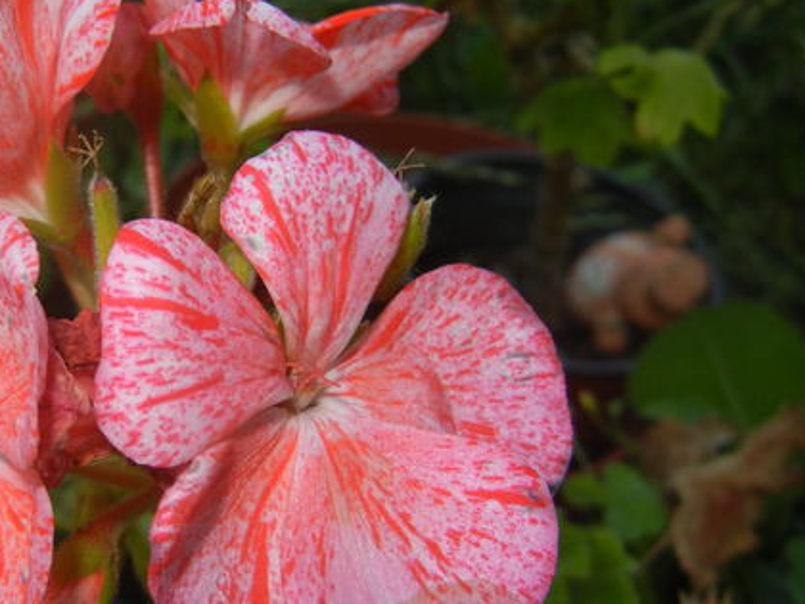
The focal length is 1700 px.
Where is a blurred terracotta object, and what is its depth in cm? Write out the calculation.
Location: (637, 282)
Edge pixels: (575, 315), (690, 252)
Apparent size = √((690 - 575)² + (315 - 252)²) = 131 px
True size ≈ 2.8 cm
Distance from the camera = focal length × true size / apparent size = 1700 × 2.8 / 131 = 36.3 cm
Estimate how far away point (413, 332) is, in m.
0.170
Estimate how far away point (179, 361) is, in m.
0.153
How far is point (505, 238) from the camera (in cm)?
38.5
